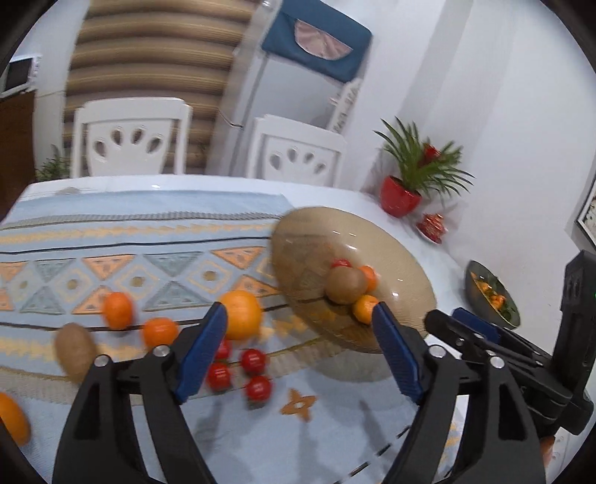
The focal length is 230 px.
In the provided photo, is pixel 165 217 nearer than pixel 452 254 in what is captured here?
Yes

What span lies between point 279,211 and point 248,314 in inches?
12.20

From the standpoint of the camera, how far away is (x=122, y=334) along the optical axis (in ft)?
0.60

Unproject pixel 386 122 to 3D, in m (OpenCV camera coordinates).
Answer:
(0.318, -0.444, 0.698)

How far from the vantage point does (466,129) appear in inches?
23.45

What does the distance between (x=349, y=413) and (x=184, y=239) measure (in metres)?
0.33

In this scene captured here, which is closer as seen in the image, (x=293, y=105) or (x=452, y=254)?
(x=452, y=254)

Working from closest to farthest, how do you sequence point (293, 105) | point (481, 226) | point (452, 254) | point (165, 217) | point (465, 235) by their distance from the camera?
point (165, 217)
point (481, 226)
point (465, 235)
point (452, 254)
point (293, 105)

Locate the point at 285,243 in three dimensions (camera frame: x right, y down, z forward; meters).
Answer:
(-0.019, -0.003, 0.349)

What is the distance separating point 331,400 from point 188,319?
18.8 centimetres

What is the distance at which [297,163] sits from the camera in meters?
0.74

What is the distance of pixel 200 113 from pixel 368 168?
4.322 ft

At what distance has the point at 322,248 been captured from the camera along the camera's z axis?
1.352ft

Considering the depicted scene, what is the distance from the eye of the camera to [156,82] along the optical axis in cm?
104.7

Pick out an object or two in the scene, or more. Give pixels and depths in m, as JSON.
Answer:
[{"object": "patterned cloth", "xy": [148, 231], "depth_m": 0.302}]

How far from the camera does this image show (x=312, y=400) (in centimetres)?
21.1

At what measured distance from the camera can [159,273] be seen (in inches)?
10.34

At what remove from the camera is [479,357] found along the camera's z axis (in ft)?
0.30
